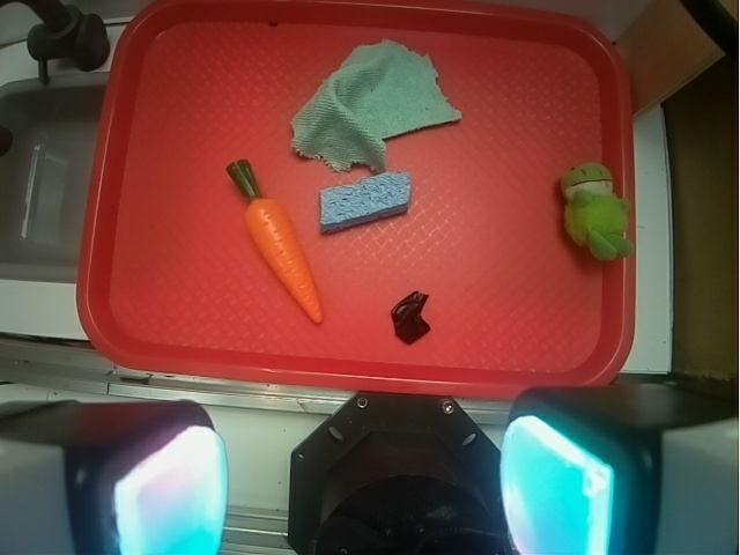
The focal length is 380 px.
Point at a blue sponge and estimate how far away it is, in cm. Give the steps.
Location: (364, 201)
Opposite edges: (320, 213), (411, 188)
Size in the image = √((411 - 320)² + (213 - 188)²) = 94 px
Real size ≈ 6.6 cm
Distance = focal length × real size / size in the image = 380 × 6.6 / 94 = 26.7 cm
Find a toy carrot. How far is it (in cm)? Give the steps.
Location: (281, 245)
Opposite edges: (236, 161), (317, 322)
Size in the image = √((317 - 236)² + (322 - 161)²) = 180 px
Real size ≈ 13.2 cm
Distance = focal length × real size / size in the image = 380 × 13.2 / 180 = 27.9 cm
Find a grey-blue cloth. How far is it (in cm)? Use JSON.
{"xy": [370, 105], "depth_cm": 29.3}
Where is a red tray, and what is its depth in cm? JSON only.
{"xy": [174, 346], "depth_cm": 28.2}
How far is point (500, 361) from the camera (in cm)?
28.0
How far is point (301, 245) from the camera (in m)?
0.288
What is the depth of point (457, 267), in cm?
28.6
